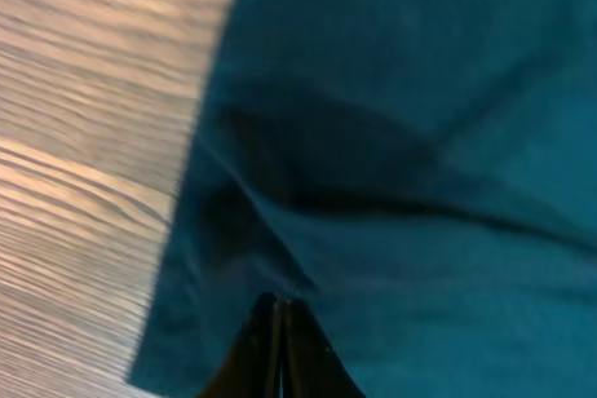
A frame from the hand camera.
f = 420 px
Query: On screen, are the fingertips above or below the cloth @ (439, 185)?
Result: Below.
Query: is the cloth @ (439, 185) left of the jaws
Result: No.
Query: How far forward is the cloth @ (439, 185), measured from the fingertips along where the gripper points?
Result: About 71 mm.
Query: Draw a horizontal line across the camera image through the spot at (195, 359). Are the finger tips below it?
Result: No.
